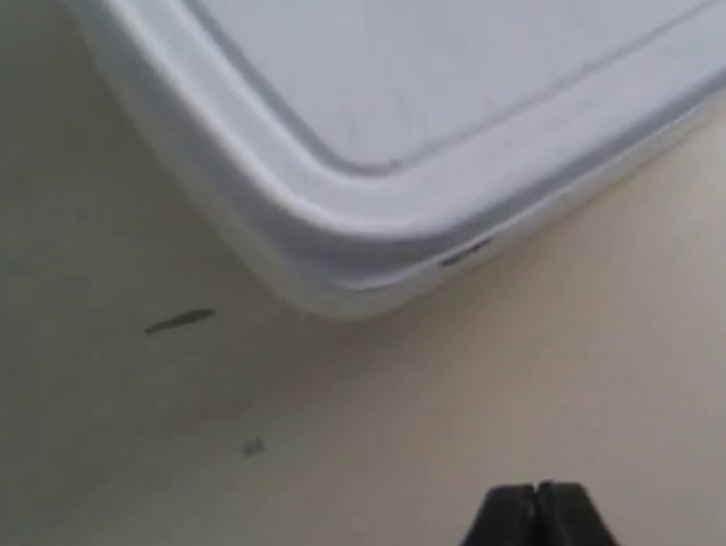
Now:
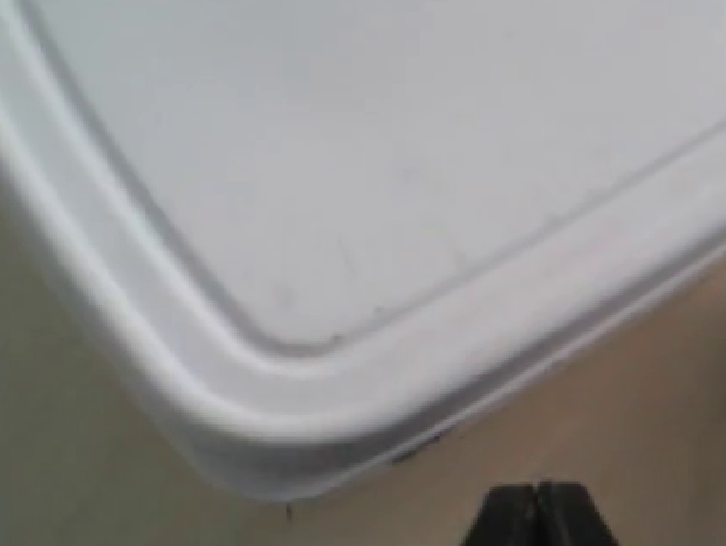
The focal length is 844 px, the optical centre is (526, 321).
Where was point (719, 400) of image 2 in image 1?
out of view
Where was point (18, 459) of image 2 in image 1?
out of view
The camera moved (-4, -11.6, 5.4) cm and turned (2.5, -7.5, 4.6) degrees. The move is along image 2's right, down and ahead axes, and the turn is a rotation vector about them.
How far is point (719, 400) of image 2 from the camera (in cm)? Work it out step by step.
In image 1: out of view, so can't triangulate
Depth ≈ 18.8 cm
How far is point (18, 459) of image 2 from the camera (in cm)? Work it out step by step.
In image 1: out of view, so can't triangulate
Depth ≈ 16.5 cm
